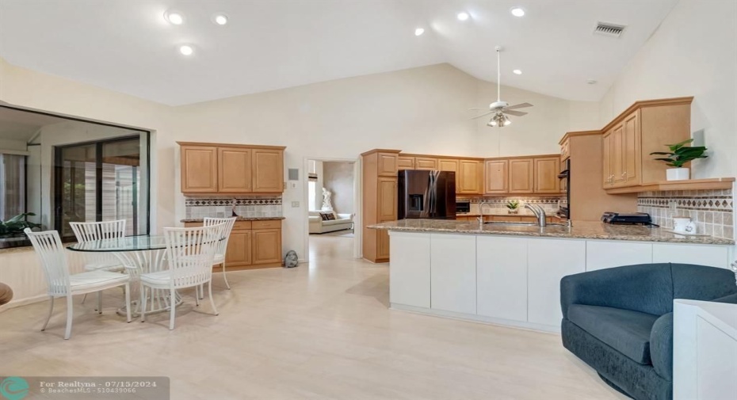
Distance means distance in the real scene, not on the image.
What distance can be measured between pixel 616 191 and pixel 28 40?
6.36 metres

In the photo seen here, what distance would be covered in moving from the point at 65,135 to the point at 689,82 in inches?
265

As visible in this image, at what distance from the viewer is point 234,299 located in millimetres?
3730

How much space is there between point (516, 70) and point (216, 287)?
5773 mm

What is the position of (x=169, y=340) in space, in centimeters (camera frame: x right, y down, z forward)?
(-163, 115, 267)

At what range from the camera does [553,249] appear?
2.77 metres

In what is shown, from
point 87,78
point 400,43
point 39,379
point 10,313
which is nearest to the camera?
point 39,379

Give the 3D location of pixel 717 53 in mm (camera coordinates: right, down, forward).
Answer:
(2595, -1090, 2426)

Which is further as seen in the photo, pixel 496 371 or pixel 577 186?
pixel 577 186

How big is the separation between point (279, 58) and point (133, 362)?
12.9ft

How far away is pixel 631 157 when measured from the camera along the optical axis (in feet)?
10.4

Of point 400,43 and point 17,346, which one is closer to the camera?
point 17,346

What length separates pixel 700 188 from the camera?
2.38 m

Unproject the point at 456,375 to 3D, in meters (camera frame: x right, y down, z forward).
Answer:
(0.57, 1.15, 2.13)

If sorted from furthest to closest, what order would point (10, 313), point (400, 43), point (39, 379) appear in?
point (400, 43), point (10, 313), point (39, 379)

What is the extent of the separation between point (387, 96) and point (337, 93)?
99 cm

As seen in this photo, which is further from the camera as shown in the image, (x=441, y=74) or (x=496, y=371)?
(x=441, y=74)

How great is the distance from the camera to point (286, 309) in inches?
134

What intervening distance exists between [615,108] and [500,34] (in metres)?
2.08

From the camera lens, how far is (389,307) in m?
3.43

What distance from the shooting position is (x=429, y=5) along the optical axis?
433 cm

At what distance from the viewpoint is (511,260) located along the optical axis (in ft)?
9.52

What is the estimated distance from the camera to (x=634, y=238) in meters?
2.49
